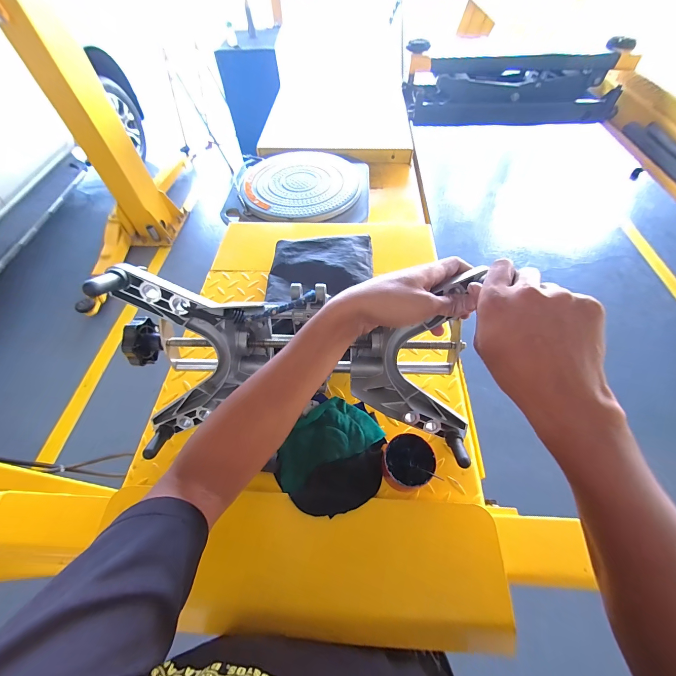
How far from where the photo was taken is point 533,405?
0.787 feet

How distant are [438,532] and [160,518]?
0.319 metres

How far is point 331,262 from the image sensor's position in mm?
598

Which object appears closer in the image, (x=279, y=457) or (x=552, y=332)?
(x=552, y=332)

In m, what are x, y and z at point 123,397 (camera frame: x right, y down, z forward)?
(-1.243, 0.346, 1.750)

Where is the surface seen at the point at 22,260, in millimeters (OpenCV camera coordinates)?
(-2106, -518, 2008)

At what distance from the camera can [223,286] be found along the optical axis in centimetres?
63.0

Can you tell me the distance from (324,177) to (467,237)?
1.989 meters

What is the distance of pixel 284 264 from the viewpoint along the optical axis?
60.4cm

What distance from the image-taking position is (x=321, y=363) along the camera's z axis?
1.067ft

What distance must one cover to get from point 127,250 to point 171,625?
9.093 ft

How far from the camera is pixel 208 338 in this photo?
15.84 inches

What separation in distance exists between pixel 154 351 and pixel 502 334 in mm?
468

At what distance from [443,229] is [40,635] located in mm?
2825

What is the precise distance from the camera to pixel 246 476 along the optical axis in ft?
1.085

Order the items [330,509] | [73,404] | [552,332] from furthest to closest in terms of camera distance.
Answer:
1. [73,404]
2. [330,509]
3. [552,332]

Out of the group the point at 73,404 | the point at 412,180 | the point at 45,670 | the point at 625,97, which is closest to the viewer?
the point at 45,670

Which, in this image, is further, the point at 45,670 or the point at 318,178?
the point at 318,178

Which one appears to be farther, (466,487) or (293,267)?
(293,267)

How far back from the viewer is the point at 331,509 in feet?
1.263

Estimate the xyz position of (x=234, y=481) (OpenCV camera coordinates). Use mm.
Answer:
(-111, 155, 325)

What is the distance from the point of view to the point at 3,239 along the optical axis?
1.948 meters

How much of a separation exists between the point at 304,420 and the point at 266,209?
1.916ft
